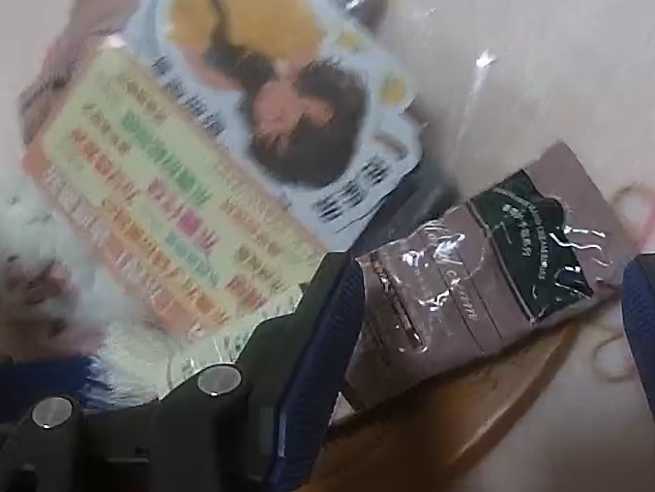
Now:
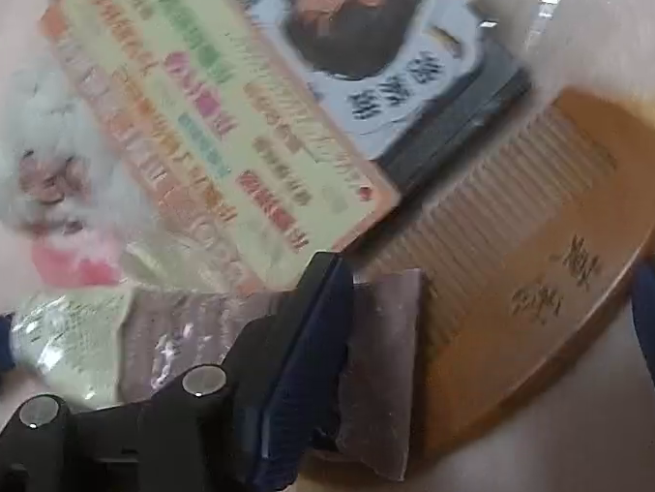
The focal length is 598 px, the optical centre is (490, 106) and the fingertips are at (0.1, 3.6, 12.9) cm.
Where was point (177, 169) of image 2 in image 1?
[170, 283]
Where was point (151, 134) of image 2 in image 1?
[142, 255]
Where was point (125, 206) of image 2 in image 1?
[109, 308]
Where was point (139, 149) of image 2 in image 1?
[133, 269]
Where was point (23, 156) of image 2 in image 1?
[8, 261]
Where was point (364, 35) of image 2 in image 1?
[319, 149]
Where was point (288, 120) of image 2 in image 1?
[265, 229]
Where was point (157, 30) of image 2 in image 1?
[135, 162]
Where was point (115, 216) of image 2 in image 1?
[99, 316]
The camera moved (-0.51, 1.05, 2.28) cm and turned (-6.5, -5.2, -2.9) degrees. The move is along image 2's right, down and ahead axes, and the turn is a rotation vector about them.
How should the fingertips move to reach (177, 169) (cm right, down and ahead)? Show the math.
Match in image 1: (170, 283)
Lens distortion: too large to triangulate
Depth ≈ 13.8 cm
Right of the camera ≈ -8.0 cm
Down from the camera ≈ 1.6 cm
Offset = (right, down, depth) - fingertips = (-8.0, 1.6, 13.8) - (0.1, 3.6, 12.9) = (-8.1, -2.0, 0.9) cm
Would the fingertips close on that exact spot? no
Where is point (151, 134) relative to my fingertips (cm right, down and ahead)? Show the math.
Match in image 1: (142, 255)
Lens distortion: too large to triangulate
Depth ≈ 13.8 cm
Right of the camera ≈ -8.9 cm
Down from the camera ≈ 0.7 cm
Offset = (right, down, depth) - fingertips = (-8.9, 0.7, 13.8) - (0.1, 3.6, 12.9) = (-9.0, -2.9, 0.9) cm
Would the fingertips close on that exact spot? no
